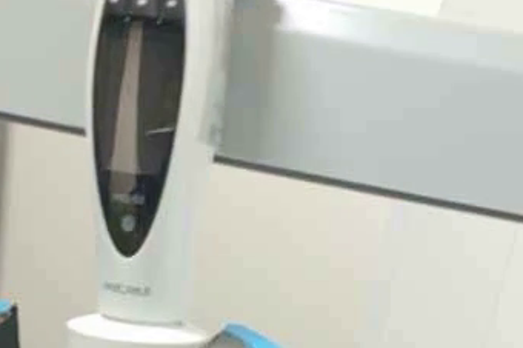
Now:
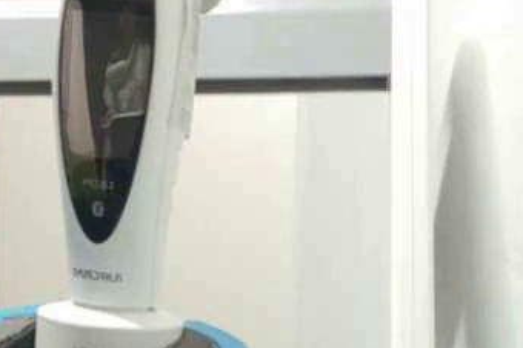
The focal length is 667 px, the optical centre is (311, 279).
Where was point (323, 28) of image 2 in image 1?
out of view
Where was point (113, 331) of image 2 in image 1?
moved
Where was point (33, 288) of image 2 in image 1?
[50, 186]
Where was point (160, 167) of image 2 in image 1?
moved
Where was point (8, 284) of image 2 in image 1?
[23, 175]
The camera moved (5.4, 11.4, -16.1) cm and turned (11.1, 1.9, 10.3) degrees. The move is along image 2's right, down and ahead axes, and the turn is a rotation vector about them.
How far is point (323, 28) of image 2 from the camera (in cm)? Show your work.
Same point in image 1: out of view, so can't triangulate
Depth ≈ 35.1 cm
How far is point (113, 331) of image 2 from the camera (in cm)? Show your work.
Same point in image 1: it moved, so can't triangulate
Depth ≈ 11.6 cm
